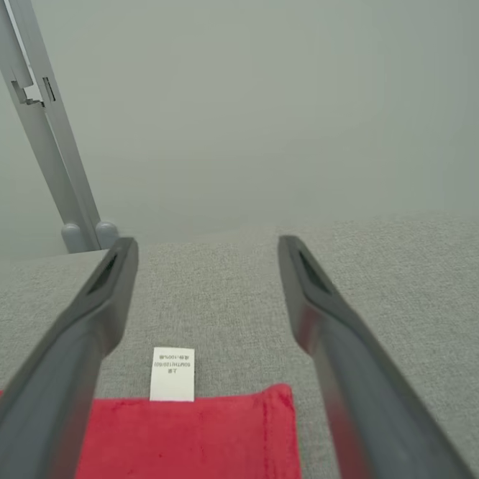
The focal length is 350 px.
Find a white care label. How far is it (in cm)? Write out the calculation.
Location: (173, 359)
Opposite edges: (171, 401), (172, 348)
Apparent size = √((172 − 171)² + (401 − 348)²) = 53 px
Physical size ≈ 3.1 cm
Distance = focal length × physical size ÷ apparent size = 350 × 3.1 ÷ 53 = 20.5 cm
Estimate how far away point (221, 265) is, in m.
0.331
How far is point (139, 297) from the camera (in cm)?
30.2
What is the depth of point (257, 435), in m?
0.186
